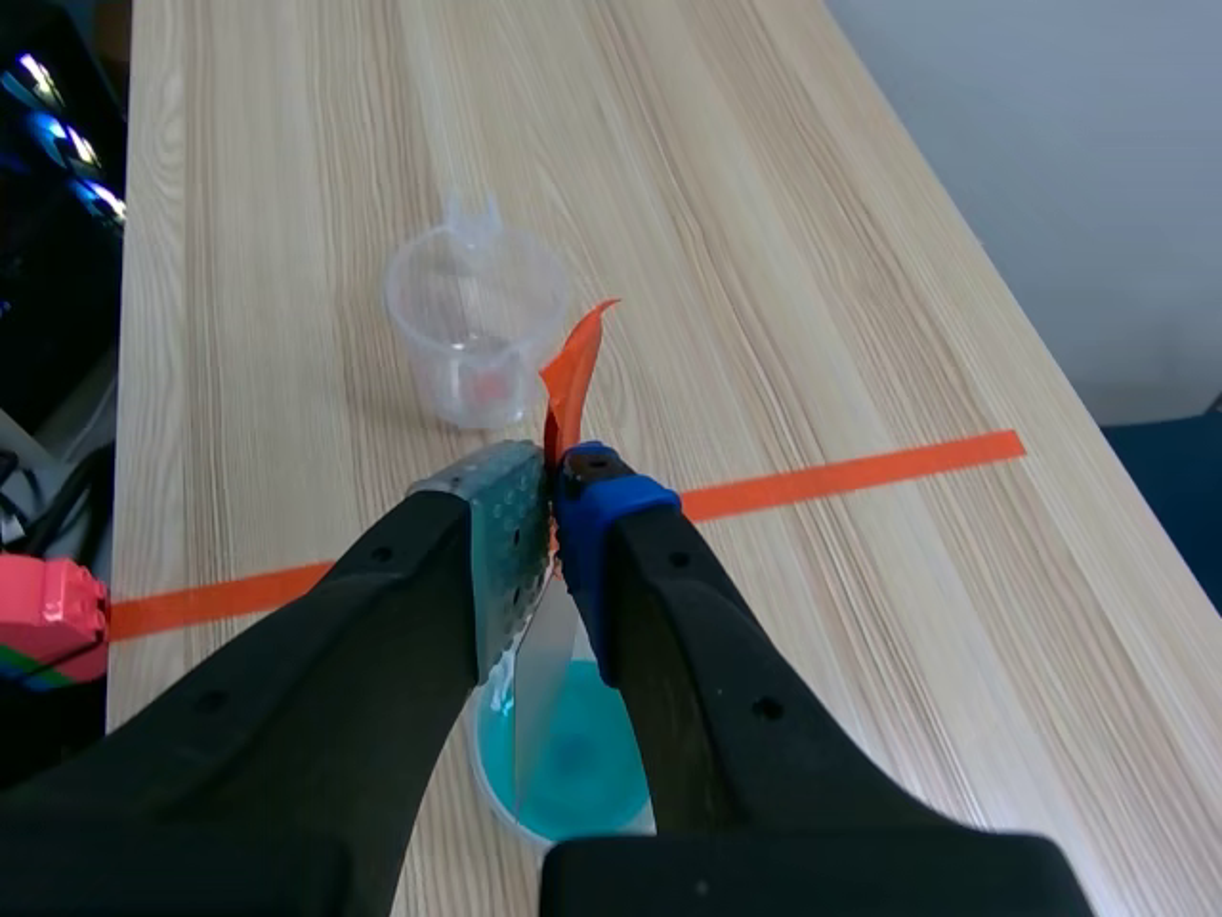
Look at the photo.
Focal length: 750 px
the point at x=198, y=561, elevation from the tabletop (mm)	0
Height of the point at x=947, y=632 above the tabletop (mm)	0
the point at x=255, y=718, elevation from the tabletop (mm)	320
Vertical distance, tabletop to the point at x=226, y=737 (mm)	321
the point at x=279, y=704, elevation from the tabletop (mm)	318
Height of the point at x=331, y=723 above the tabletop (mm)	310
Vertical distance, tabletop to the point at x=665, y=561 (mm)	304
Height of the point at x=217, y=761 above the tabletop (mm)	323
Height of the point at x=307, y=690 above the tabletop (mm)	316
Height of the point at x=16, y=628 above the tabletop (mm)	31
